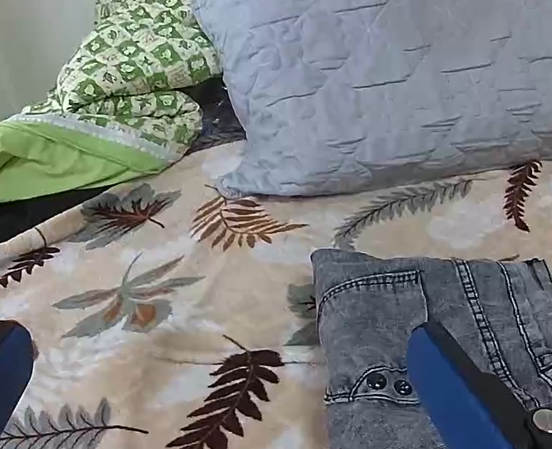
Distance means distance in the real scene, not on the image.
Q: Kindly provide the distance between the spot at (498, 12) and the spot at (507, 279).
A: 0.464 meters
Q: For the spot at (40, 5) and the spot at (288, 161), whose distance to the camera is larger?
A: the spot at (40, 5)
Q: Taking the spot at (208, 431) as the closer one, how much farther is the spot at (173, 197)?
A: 0.329 meters
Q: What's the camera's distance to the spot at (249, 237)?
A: 0.564 meters
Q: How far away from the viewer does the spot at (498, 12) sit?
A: 0.592 meters
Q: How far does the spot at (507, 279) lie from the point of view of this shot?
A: 0.364 meters
